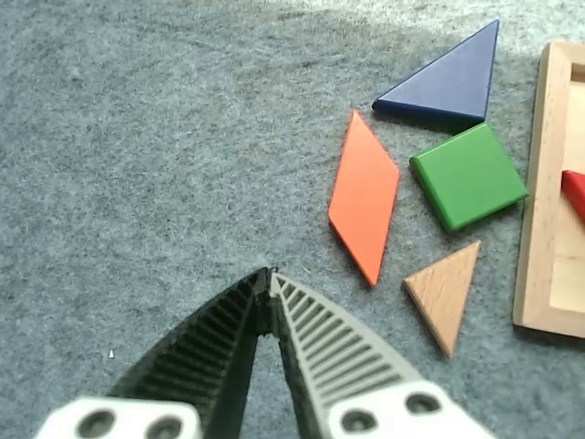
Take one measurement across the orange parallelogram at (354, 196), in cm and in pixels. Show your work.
Real size ≈ 2.6 cm
Opposite edges: (332, 192), (394, 205)
Apparent size = √((394 − 332)² + (205 − 192)²) = 63 px
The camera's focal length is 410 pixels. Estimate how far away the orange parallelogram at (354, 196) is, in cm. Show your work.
Depth = focal length × real size / apparent size = 410 × 2.6 / 63 = 16.9 cm
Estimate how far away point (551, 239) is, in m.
0.164
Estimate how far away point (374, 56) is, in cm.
19.1
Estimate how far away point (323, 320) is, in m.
0.103
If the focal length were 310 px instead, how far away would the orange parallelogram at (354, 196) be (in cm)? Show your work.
Depth = focal length × real size / apparent size = 310 × 2.6 / 63 = 12.8 cm
